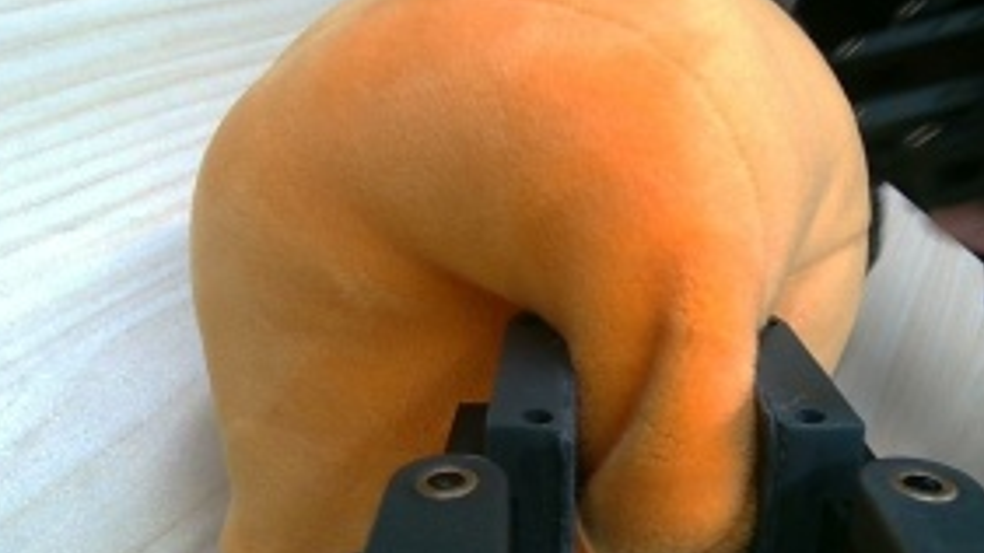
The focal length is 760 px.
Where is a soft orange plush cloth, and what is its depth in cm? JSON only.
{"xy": [544, 138], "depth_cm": 7.8}
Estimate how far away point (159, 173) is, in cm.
18.8
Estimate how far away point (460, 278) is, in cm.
9.3
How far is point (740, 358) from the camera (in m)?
0.081
